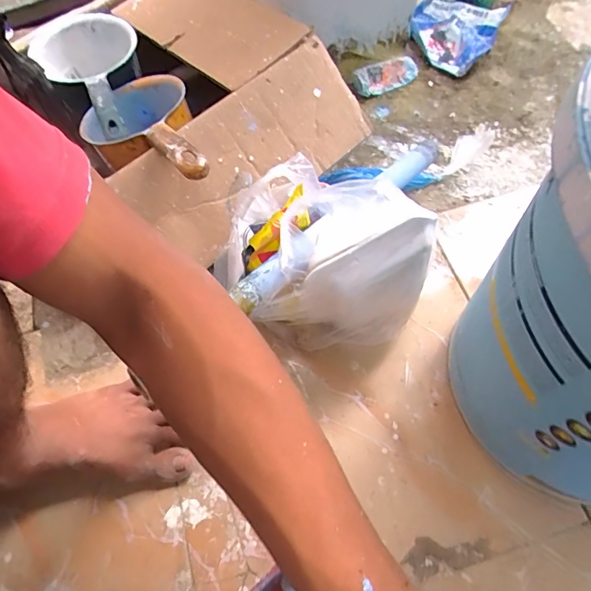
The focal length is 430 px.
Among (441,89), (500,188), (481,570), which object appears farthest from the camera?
(441,89)

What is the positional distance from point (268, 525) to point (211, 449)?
5.1cm

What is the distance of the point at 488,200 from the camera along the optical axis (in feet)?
2.027

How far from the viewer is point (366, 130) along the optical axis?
59.5cm

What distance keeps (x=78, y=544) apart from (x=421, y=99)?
78.6cm

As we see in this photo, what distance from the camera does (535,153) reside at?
0.655 m

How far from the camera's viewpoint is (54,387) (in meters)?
0.537

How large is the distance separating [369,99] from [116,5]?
1.403 ft

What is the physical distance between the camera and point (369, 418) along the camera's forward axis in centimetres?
50.1

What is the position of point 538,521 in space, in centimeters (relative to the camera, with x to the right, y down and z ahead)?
(24.9, 23.1, 44.2)

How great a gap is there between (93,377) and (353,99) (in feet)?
1.654

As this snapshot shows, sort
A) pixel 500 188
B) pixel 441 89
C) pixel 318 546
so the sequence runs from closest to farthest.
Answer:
pixel 318 546, pixel 500 188, pixel 441 89

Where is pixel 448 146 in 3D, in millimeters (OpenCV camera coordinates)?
(238, -232, 672)

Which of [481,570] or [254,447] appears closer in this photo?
[254,447]

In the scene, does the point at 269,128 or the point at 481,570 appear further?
the point at 269,128

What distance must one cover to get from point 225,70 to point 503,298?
0.444m

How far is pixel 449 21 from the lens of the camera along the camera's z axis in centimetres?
78.5

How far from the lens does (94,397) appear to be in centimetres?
50.0

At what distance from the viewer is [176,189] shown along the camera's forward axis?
20.01 inches

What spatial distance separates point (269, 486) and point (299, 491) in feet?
0.054

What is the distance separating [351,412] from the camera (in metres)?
0.504

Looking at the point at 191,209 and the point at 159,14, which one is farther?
the point at 159,14

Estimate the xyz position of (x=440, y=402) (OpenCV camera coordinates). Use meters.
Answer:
(0.168, 0.124, 0.499)
